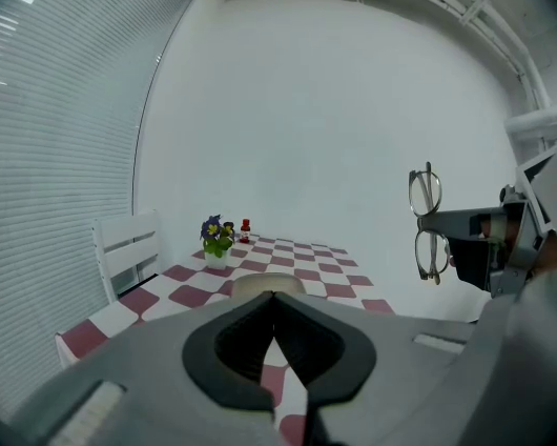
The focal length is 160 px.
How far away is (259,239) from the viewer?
773 mm

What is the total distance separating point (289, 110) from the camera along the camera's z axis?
715 mm

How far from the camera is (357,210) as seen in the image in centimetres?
78.1

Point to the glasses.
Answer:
(424, 193)

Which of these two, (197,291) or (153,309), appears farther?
(197,291)

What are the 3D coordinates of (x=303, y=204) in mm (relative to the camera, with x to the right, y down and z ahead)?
(126, -93, 797)

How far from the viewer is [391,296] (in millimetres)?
839

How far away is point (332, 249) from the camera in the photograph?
0.76 m

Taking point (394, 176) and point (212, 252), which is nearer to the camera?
point (212, 252)

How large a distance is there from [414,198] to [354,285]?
353 mm

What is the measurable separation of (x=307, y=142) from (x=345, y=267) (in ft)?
2.00

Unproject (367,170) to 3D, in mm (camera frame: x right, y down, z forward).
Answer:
(462, -267, 742)

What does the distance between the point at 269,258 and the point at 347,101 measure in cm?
87.8

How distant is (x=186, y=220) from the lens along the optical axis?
2.824 feet

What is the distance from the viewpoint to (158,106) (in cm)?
55.1

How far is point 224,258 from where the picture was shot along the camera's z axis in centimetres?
42.1

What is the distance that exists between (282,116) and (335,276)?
0.78 meters
